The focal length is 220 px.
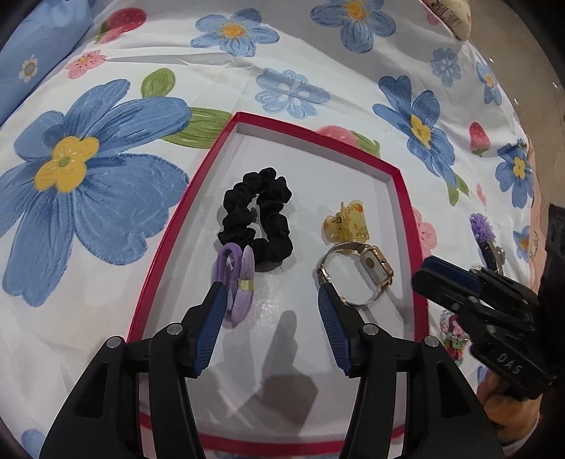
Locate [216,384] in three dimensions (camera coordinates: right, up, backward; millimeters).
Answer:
(-35, -96, -110)

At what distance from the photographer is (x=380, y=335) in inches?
2.76

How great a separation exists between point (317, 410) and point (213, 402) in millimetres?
74

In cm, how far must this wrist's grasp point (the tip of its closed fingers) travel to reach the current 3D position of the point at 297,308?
3.5

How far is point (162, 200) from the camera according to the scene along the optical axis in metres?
0.157

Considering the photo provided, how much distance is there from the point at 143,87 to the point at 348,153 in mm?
276

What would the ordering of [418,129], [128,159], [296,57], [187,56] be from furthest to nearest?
[418,129]
[296,57]
[187,56]
[128,159]

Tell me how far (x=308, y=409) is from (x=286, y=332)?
63 mm

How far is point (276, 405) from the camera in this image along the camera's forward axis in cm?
11.2

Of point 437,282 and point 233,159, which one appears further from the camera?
point 233,159

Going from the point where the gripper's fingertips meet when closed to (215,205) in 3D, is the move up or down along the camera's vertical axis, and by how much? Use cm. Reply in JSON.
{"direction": "up", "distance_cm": 5.7}

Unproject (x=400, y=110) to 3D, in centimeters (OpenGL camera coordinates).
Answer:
(26.8, 25.6, -34.6)

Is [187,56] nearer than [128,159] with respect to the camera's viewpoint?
No

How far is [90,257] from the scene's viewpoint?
0.116m

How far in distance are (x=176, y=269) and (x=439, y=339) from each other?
26.8cm

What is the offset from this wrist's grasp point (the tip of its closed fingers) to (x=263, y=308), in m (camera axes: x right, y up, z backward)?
(-0.006, -0.018, -0.015)

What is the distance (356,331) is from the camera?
0.075 metres

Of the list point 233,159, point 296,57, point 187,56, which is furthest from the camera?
point 296,57

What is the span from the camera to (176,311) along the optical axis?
0.125 meters

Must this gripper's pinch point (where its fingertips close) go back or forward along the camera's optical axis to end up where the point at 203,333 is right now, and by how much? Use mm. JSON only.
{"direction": "back", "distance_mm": 56}

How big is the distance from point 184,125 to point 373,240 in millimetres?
227

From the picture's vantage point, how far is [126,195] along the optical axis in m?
0.146

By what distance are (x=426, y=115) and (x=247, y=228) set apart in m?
0.526

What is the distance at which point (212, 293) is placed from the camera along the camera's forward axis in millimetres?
102

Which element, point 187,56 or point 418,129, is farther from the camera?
point 418,129

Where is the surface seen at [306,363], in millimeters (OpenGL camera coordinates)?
(24, -92, -132)

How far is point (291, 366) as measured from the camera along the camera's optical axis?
12.9 cm
